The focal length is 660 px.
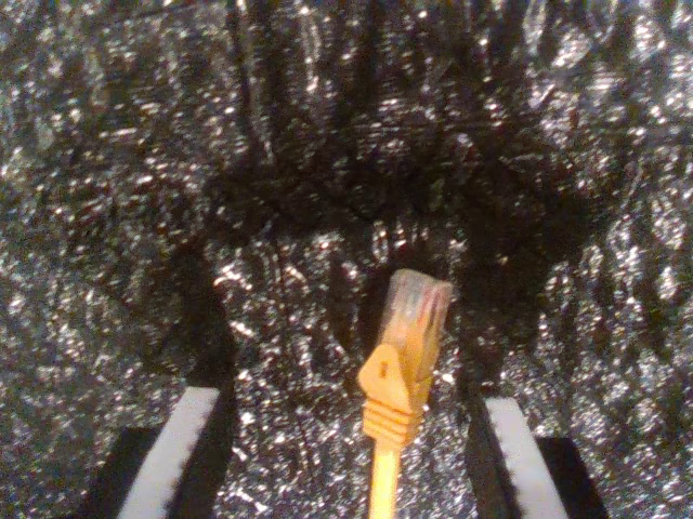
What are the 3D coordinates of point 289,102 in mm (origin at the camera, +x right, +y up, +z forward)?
(-12, 29, 123)

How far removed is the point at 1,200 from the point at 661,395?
14.6cm

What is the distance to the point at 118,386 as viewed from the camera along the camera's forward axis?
0.144m

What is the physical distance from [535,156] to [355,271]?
1.67 inches

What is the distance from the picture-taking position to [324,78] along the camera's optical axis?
0.399 feet

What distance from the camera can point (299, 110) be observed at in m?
0.124

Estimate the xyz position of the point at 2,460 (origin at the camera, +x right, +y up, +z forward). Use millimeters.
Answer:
(-80, -46, 150)

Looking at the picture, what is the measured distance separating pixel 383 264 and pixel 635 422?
72mm

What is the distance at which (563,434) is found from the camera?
0.510 feet

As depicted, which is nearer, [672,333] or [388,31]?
[388,31]

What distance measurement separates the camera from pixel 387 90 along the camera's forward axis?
0.403 ft

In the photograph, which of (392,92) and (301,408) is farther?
(301,408)

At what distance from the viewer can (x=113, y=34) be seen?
11.7cm

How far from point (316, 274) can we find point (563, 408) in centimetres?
6.6

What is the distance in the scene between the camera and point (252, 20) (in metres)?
0.117

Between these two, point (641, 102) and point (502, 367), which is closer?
point (641, 102)

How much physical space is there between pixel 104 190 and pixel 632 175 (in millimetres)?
103

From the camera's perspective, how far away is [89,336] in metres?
0.139

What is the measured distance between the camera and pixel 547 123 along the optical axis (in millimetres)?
127

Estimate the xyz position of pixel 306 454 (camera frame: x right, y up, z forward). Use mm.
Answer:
(-11, -46, 154)
